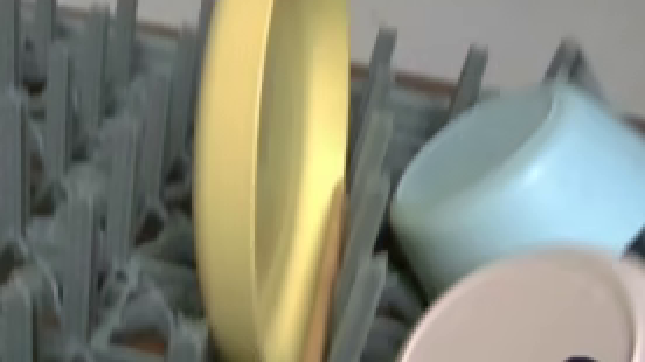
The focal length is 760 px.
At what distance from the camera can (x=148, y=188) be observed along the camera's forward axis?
1.299 feet

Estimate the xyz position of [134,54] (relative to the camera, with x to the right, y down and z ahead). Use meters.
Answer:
(-0.125, -0.083, 0.487)

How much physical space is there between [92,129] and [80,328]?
0.163 meters

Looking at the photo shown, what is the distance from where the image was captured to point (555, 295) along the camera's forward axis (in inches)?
9.78

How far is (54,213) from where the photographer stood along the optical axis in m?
0.366

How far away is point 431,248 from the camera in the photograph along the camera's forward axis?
325mm

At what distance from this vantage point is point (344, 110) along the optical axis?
1.199 ft

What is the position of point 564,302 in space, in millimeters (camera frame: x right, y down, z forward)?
(71, 36, 244)

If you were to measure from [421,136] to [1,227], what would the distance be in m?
0.269

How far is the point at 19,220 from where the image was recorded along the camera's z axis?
343 millimetres

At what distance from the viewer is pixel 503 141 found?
32.9cm

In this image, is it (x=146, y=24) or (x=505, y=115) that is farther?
(x=146, y=24)

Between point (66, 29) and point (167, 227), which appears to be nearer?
point (167, 227)

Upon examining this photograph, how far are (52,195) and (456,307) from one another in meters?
0.217

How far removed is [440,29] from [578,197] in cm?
33.3

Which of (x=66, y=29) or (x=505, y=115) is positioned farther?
(x=66, y=29)

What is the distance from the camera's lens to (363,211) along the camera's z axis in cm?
31.1

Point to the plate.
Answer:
[269,141]
